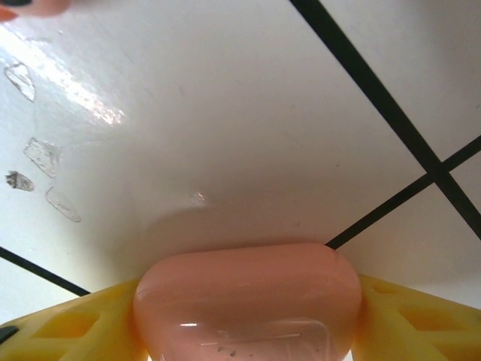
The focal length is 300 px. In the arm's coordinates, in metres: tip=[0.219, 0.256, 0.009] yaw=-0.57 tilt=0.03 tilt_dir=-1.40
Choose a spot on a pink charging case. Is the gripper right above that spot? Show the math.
Pink charging case: pixel (248, 301)
Where the gripper would land: (246, 293)
Error right in the picture ≈ 0.001 m
Error up in the picture ≈ 0.017 m, ignoring height (the point only appears below the landing spot because of the viewpoint)
Picture right, in the arm's axes = (cos(yaw), sin(yaw)) = (cos(-0.57), sin(-0.57)) = (0.842, -0.540)
Picture up, in the arm's axes = (-sin(yaw), cos(yaw)) = (0.540, 0.842)
Move = error right * picture right + error up * picture up = 0.001 * (0.842, -0.540) + 0.017 * (0.540, 0.842) = (0.010, 0.014) m
Goal = tip + move = (0.219, 0.256) + (0.010, 0.014) = (0.229, 0.270) m
Distance to move = sqrt(0.010^2 + 0.014^2) = 0.017 m
Lined up (within 0.02 m)? 0.017 < 0.02, so yes
